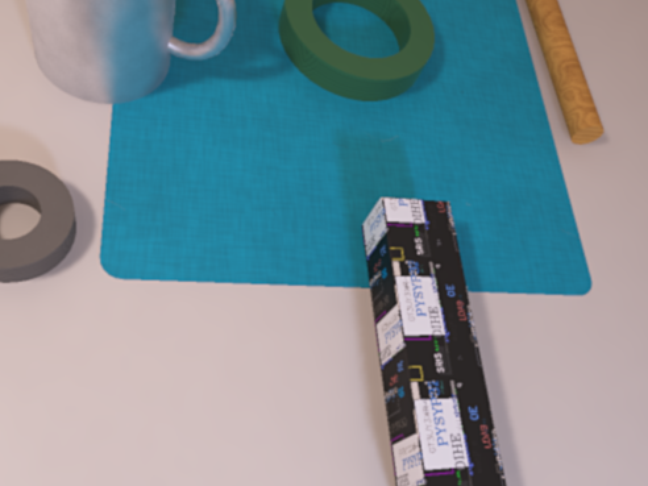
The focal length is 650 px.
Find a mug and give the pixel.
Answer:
[112,11]

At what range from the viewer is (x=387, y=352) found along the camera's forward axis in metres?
0.369

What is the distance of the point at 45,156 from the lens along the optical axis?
1.263ft

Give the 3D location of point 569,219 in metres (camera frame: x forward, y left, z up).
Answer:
(0.472, -0.181, 0.017)

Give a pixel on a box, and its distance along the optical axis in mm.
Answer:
[431,366], 346 mm

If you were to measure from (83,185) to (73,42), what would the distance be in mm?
79

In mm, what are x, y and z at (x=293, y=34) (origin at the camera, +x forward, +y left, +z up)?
(452, 21, 144)

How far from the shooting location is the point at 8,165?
356 millimetres

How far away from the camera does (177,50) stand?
1.343 ft

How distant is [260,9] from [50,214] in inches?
8.93

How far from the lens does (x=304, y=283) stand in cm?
39.1

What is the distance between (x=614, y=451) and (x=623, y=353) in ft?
0.225

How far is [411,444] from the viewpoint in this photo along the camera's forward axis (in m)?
0.333

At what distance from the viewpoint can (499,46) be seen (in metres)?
0.537

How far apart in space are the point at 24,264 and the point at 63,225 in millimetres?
28

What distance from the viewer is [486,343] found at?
40.8 centimetres
